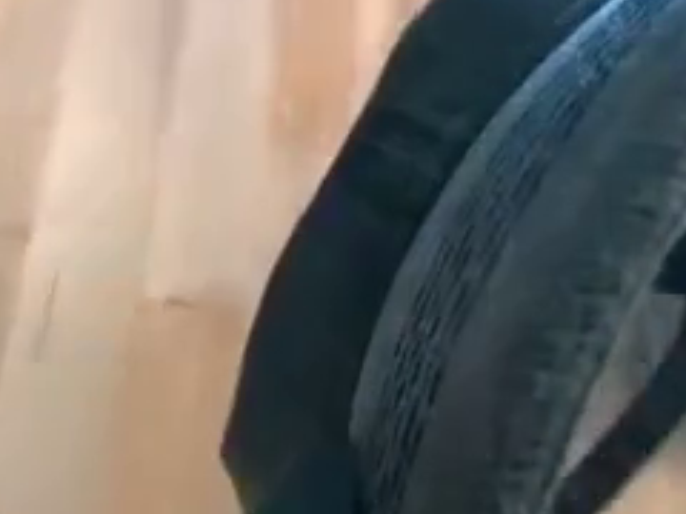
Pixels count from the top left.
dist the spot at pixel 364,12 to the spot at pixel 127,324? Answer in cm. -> 22.3 cm
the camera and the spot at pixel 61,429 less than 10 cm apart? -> no
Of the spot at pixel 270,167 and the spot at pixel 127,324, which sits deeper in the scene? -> the spot at pixel 270,167
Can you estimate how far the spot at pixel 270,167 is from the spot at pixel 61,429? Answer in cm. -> 15.2 cm
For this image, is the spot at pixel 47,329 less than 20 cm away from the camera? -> no
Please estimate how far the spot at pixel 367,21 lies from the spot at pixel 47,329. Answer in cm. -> 23.9 cm
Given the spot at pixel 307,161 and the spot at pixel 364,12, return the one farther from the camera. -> the spot at pixel 364,12
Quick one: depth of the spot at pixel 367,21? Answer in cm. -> 48.3 cm
